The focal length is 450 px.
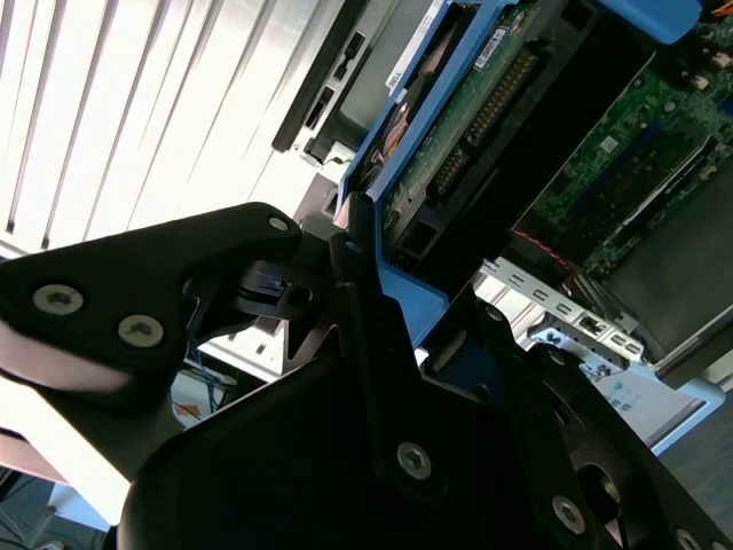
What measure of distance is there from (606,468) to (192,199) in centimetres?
47.1

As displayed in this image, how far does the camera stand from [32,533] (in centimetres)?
197.5

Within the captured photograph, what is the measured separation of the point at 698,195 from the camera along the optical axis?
1.403ft

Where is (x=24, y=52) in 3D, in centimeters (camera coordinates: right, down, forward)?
(-31.9, -20.6, 41.9)

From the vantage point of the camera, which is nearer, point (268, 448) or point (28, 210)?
point (268, 448)

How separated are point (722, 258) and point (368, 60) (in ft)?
1.122

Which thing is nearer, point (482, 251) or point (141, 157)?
point (482, 251)

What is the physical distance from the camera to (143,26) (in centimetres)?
40.3

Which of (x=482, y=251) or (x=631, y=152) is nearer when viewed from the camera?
(x=482, y=251)

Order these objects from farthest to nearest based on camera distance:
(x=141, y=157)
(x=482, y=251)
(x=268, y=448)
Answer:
(x=141, y=157) → (x=482, y=251) → (x=268, y=448)

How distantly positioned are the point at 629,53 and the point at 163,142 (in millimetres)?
447

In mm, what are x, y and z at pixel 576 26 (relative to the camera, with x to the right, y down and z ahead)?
(51, -59, 108)

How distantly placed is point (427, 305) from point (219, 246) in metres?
0.065

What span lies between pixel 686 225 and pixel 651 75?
144 mm

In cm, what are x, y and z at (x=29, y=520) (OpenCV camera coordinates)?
(-145.2, 107.4, 193.9)

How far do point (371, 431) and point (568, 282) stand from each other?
353mm

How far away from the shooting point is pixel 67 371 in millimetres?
65

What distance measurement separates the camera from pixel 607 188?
16.25 inches

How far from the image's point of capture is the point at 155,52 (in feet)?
1.356

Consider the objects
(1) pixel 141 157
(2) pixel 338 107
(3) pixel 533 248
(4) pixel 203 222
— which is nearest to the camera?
(4) pixel 203 222

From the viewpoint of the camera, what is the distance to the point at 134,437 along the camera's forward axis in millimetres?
67

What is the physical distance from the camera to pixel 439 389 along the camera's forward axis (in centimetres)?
9.1

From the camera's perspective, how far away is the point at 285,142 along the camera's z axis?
27.7 cm
